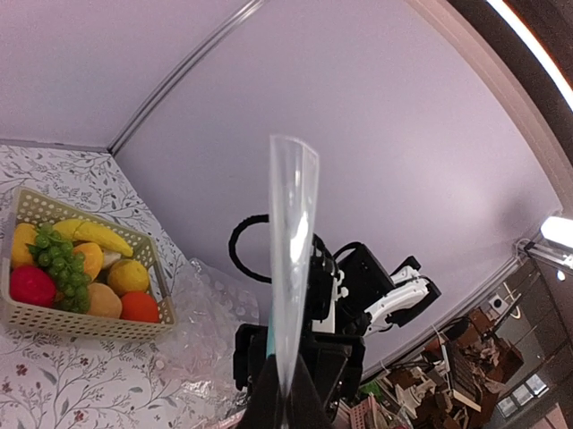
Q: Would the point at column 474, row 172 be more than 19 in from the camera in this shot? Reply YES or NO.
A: YES.
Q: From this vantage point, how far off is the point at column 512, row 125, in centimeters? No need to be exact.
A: Depth: 65 cm.
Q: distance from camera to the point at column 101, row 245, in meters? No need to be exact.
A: Its depth is about 0.43 m.
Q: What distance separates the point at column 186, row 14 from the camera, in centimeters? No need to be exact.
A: Looks like 62 cm.
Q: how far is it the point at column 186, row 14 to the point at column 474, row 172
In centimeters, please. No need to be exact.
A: Roughly 83 cm in a straight line.
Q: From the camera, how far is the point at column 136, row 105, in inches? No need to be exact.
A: Depth: 31 in.
